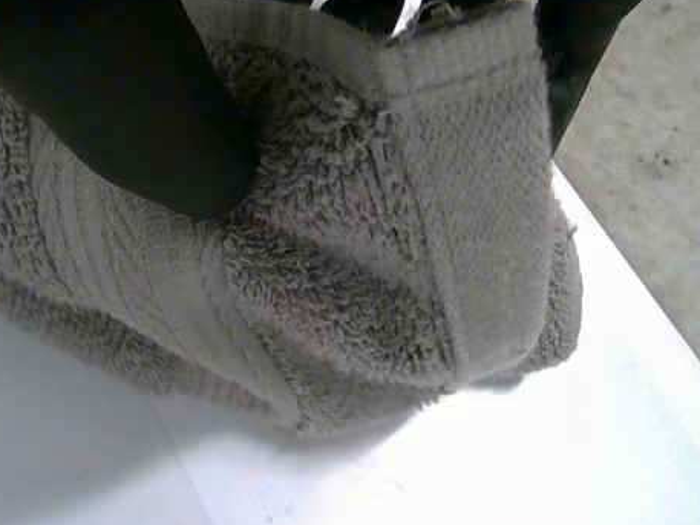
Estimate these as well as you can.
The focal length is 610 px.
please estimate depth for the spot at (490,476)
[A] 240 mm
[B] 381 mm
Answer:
A
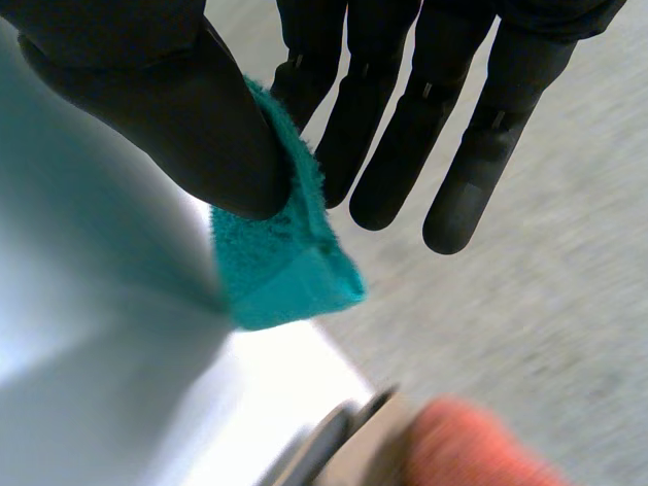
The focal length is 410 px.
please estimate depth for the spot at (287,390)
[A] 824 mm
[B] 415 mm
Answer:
B
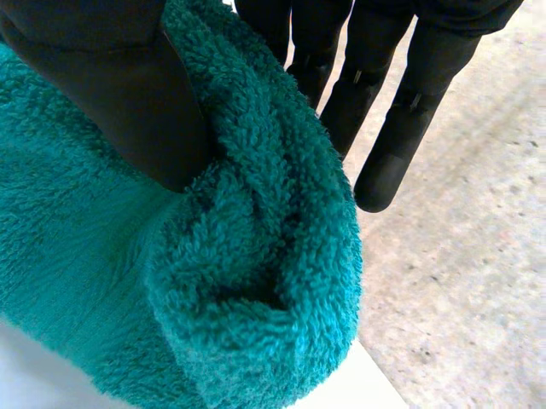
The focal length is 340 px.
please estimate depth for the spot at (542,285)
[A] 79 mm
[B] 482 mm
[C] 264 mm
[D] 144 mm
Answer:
B
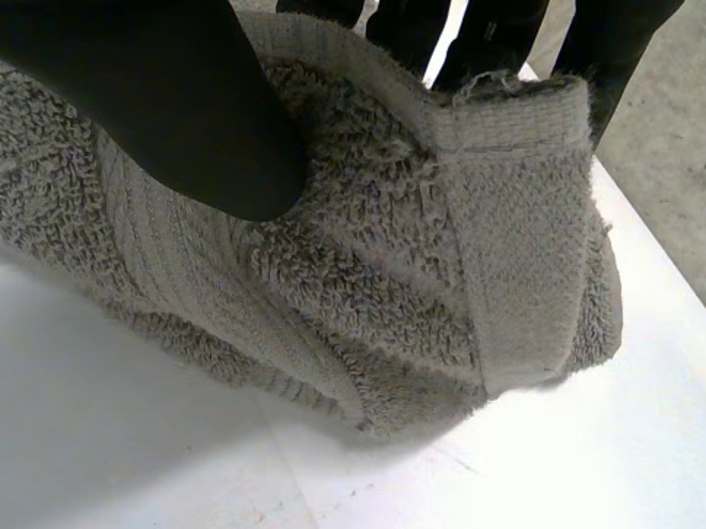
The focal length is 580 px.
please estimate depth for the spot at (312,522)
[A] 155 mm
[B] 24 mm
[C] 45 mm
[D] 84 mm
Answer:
A
